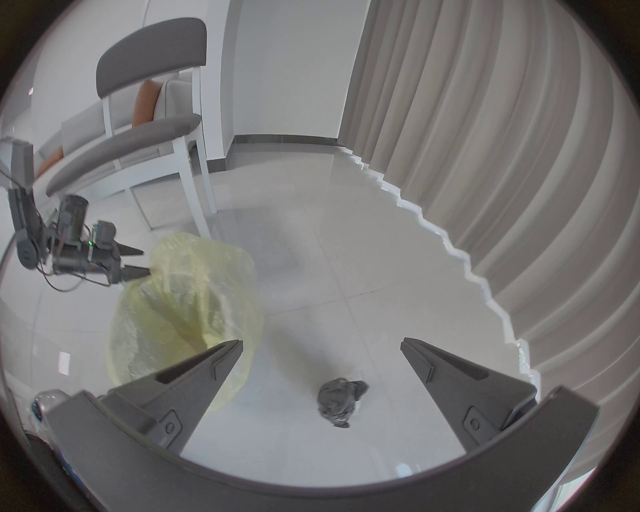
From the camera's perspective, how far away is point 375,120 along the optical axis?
1158mm

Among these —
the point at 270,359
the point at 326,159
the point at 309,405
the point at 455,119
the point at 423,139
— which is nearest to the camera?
the point at 309,405

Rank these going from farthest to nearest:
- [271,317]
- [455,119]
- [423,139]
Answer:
1. [423,139]
2. [455,119]
3. [271,317]

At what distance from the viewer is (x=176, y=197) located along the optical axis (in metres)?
0.779

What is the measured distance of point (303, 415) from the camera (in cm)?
31.2

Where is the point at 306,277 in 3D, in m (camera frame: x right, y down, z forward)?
(-0.045, 0.068, 0.577)

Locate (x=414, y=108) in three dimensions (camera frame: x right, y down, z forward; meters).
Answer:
(0.610, -0.950, 0.805)

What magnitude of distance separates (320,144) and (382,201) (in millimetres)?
1231

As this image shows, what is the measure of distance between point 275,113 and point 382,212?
4.796 ft

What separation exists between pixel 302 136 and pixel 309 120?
183mm

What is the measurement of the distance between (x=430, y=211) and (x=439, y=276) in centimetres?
44.5

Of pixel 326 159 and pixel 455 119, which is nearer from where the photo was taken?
pixel 455 119

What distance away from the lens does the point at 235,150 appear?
4.428 ft

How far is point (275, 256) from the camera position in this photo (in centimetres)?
61.6

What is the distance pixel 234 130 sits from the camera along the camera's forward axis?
136.2cm

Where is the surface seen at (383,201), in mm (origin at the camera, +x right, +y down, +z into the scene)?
(413, -356, 1048)

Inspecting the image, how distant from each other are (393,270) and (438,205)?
0.563 meters

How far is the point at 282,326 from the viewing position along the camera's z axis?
45.3cm

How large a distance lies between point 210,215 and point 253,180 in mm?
400

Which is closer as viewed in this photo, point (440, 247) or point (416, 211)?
point (440, 247)

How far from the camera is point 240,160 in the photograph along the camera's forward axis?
1.181 metres

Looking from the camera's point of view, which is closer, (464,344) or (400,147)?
(464,344)

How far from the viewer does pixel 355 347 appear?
1.448 feet
